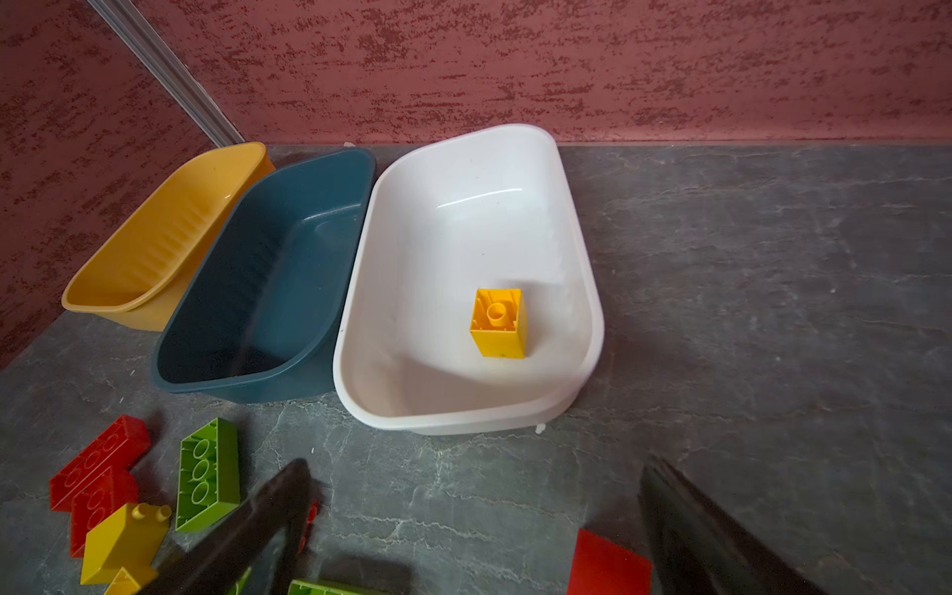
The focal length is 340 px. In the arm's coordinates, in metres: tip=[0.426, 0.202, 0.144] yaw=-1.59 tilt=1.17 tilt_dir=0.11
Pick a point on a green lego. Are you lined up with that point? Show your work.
Green lego: pixel (209, 497)
Going straight down, the gripper lands at: (529, 529)
Gap right in the image ≈ -0.218 m
Gap up in the image ≈ 0.023 m
Image right, in the arm's axes = (cos(yaw), sin(yaw)) = (cos(-1.59), sin(-1.59)) = (-0.019, -1.000)
Image up, in the arm's axes = (-sin(yaw), cos(yaw)) = (1.000, -0.019)
Move = gap right · image right + gap up · image up = -0.218 · (-0.019, -1.000) + 0.023 · (1.000, -0.019) = (0.027, 0.218) m
Goal = tip + move = (0.426, 0.202) + (0.027, 0.218) = (0.453, 0.420) m
Length of the move = √(0.027² + 0.218²) = 0.220 m
Lined up (within 0.02 m)? 0.220 ≥ 0.02, so no
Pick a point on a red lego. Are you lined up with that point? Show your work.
Red lego: pixel (120, 445)
Going straight down, the gripper lands at: (529, 529)
Gap right in the image ≈ -0.326 m
Gap up in the image ≈ 0.062 m
Image right, in the arm's axes = (cos(yaw), sin(yaw)) = (cos(-1.59), sin(-1.59)) = (-0.019, -1.000)
Image up, in the arm's axes = (-sin(yaw), cos(yaw)) = (1.000, -0.019)
Move = gap right · image right + gap up · image up = -0.326 · (-0.019, -1.000) + 0.062 · (1.000, -0.019) = (0.068, 0.325) m
Goal = tip + move = (0.426, 0.202) + (0.068, 0.325) = (0.494, 0.527) m
Length of the move = √(0.068² + 0.325²) = 0.332 m
Lined up (within 0.02 m)? 0.332 ≥ 0.02, so no
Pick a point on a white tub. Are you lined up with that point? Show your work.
White tub: pixel (471, 221)
Going straight down, the gripper lands at: (529, 529)
Gap right in the image ≈ -0.028 m
Gap up in the image ≈ 0.242 m
Image right, in the arm's axes = (cos(yaw), sin(yaw)) = (cos(-1.59), sin(-1.59)) = (-0.019, -1.000)
Image up, in the arm's axes = (-sin(yaw), cos(yaw)) = (1.000, -0.019)
Move = gap right · image right + gap up · image up = -0.028 · (-0.019, -1.000) + 0.242 · (1.000, -0.019) = (0.243, 0.023) m
Goal = tip + move = (0.426, 0.202) + (0.243, 0.023) = (0.669, 0.225) m
Length of the move = √(0.243² + 0.023²) = 0.244 m
Lined up (within 0.02 m)? 0.244 ≥ 0.02, so no
